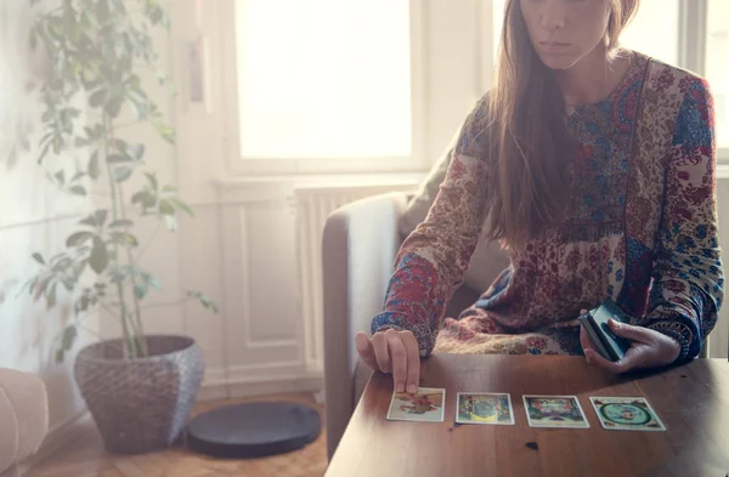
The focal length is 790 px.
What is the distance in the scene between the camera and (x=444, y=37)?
2.87 meters

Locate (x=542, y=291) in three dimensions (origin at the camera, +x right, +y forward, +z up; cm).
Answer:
(32, 139, -9)

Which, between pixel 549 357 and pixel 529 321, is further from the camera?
pixel 529 321

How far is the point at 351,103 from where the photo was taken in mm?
2957

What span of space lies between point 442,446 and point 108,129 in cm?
197

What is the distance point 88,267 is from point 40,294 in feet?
1.66

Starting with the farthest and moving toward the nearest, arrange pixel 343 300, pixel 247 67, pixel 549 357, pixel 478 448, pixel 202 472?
pixel 247 67 > pixel 202 472 > pixel 343 300 > pixel 549 357 > pixel 478 448

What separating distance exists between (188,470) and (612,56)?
1.68 metres

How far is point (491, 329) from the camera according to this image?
147cm

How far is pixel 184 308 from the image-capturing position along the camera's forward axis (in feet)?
9.62

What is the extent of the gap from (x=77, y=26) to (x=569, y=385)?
1.88 m

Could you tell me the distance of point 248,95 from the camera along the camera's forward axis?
2928mm

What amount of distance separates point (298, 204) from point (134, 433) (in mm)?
918

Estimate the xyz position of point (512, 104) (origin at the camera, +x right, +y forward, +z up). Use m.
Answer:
(0.26, 1.36, 0.23)

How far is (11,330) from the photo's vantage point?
7.36ft

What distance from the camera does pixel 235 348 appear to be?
2986mm

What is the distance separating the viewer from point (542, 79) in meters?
1.39

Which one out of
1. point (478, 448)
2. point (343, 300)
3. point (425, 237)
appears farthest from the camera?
point (343, 300)

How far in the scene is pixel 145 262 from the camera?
2869 mm

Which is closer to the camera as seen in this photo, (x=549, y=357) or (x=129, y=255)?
(x=549, y=357)

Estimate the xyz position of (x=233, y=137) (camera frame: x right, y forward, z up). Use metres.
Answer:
(-0.48, 2.90, 0.37)

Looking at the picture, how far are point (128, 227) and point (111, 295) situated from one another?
0.25m

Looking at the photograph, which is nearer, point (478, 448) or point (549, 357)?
point (478, 448)
